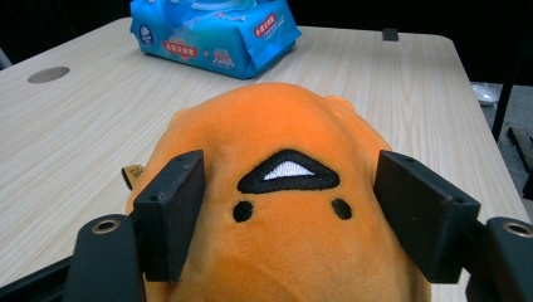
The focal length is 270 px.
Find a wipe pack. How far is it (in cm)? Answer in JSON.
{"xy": [214, 32], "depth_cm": 30.3}
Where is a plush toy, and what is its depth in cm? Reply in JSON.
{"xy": [289, 126], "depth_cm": 9.3}
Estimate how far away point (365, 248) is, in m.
0.075
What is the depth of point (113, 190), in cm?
20.7
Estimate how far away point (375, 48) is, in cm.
37.6
